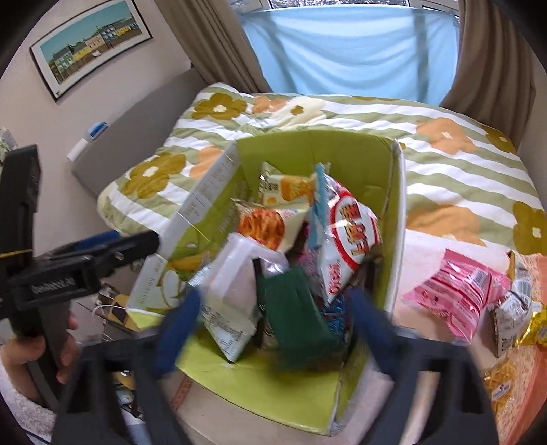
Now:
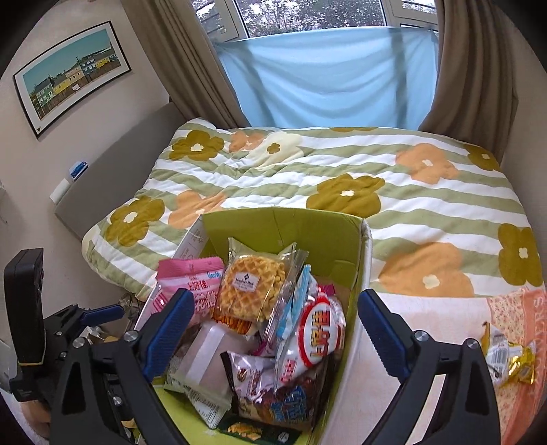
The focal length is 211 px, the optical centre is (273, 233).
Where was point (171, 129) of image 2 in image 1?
[193, 94]
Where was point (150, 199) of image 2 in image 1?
[171, 154]
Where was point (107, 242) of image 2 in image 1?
[125, 196]
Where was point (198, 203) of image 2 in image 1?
hidden
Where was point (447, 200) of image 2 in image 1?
[465, 170]
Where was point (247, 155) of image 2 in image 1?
[270, 116]
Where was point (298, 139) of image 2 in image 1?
[321, 103]
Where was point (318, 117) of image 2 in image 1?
[340, 87]
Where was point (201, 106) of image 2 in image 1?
[224, 73]
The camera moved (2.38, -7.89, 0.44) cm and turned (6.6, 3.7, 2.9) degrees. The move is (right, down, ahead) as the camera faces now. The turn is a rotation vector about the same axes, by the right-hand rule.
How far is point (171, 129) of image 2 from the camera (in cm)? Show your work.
Same point in image 1: (193, 94)
Lens distortion: too large to triangulate
Estimated depth ≈ 110.9 cm
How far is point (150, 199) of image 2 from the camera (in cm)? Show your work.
Same point in image 1: (171, 154)
Lens distortion: too large to triangulate
Estimated depth ≈ 80.7 cm
